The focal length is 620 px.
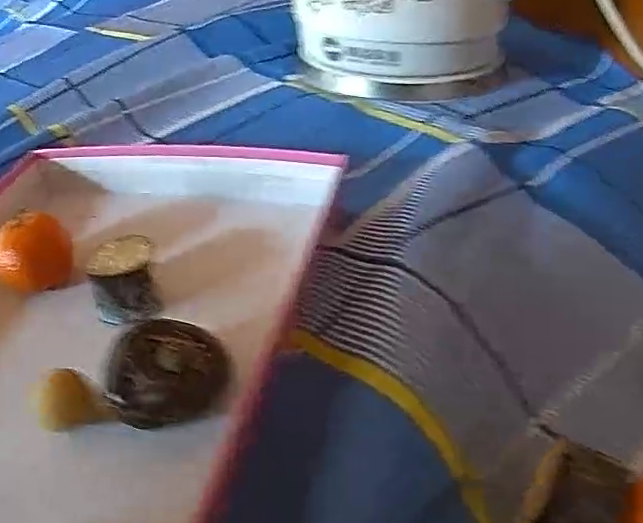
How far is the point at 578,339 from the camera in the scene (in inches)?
9.61

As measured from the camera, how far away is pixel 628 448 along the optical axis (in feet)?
0.672

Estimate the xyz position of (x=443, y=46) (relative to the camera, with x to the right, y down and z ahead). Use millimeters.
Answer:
(80, -147, 390)

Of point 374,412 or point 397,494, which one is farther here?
point 374,412

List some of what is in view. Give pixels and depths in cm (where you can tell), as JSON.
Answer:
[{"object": "small yellow-brown fruit", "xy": [63, 400], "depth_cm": 20.9}, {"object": "pink-rimmed white tray", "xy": [253, 368]}, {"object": "dark round fruit", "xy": [166, 370], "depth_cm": 20.4}]

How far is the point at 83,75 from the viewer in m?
0.468

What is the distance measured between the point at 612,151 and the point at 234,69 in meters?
0.280

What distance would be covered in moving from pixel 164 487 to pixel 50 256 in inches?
5.17

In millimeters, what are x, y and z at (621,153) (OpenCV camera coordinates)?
(186, -77, 353)

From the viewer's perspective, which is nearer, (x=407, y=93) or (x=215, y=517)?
(x=215, y=517)

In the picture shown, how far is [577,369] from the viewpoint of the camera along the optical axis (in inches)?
9.18

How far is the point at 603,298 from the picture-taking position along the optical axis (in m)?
0.261

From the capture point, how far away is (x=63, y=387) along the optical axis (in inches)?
8.28

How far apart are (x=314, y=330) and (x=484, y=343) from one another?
0.068 m

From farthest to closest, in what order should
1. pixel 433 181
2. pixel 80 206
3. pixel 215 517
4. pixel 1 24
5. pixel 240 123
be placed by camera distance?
pixel 1 24 → pixel 240 123 → pixel 80 206 → pixel 433 181 → pixel 215 517

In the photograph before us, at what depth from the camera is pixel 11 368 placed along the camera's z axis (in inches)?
9.54

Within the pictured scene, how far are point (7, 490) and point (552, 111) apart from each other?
39.9 cm

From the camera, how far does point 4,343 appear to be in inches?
10.00
